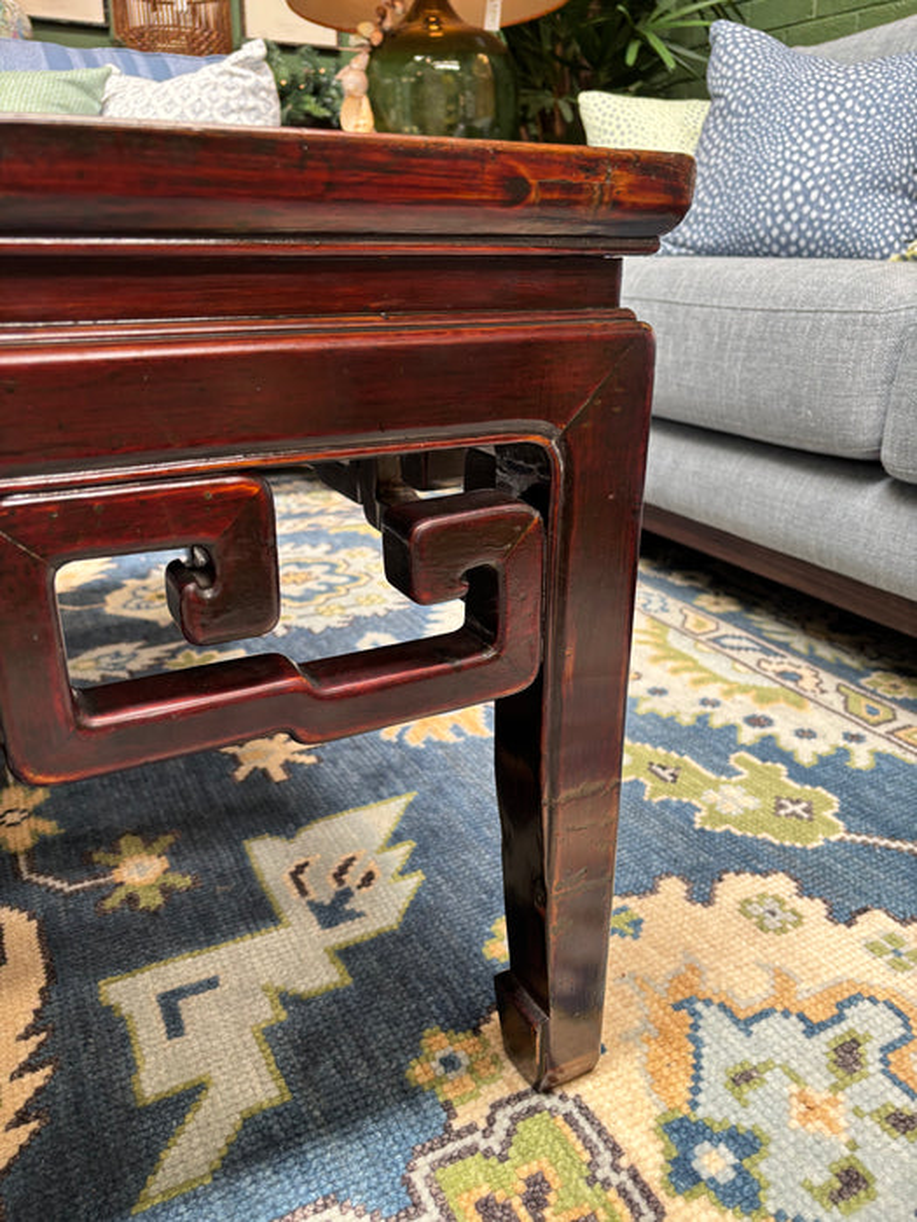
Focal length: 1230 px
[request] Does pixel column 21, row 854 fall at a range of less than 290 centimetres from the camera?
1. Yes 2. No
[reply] 1. Yes
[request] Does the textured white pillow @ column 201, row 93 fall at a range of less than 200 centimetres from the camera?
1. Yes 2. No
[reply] 2. No
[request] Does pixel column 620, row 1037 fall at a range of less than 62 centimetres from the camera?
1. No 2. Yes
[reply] 1. No
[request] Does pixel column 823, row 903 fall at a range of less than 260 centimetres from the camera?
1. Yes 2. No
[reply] 1. Yes
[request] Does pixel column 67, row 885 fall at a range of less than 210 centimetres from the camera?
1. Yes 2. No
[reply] 1. Yes
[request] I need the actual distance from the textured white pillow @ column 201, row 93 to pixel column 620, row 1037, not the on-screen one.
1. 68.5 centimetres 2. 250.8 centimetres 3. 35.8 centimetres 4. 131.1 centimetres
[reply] 2. 250.8 centimetres
